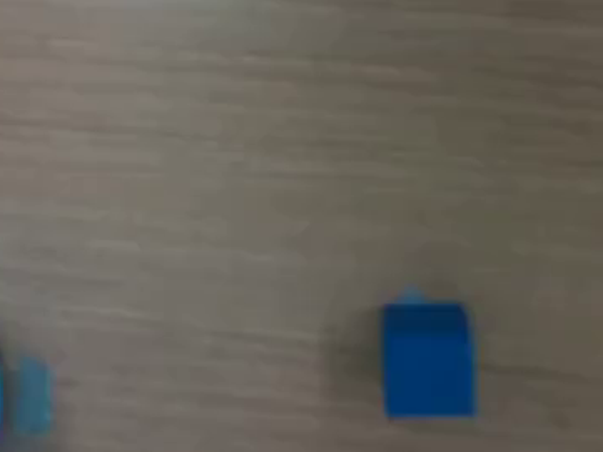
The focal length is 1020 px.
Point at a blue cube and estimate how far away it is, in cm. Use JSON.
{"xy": [430, 357], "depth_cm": 28.7}
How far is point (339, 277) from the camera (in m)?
0.312
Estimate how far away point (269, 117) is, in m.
0.306
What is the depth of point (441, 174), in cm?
30.6
